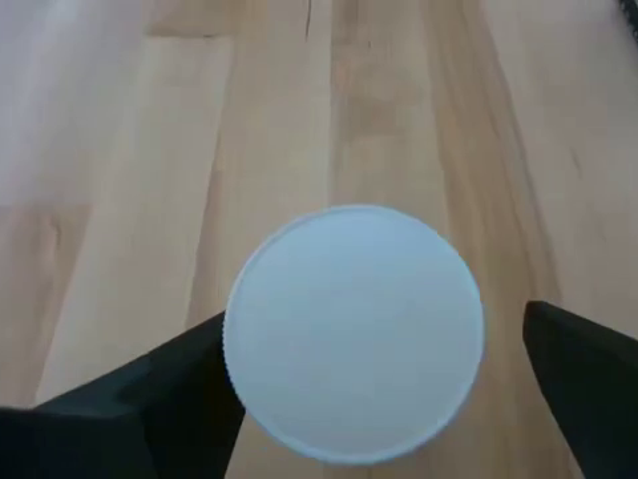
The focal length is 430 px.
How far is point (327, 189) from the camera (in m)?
0.213
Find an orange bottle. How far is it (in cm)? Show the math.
Location: (352, 326)
Endpoints: (258, 421), (452, 248)
Size in pixels = √((452 − 258)² + (421 − 248)²) = 260 px
Physical size ≈ 4.4 cm
Distance from the camera = focal length × physical size / size in pixels = 430 × 4.4 / 260 = 7.3 cm
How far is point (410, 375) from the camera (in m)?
0.071
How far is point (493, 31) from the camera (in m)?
0.260
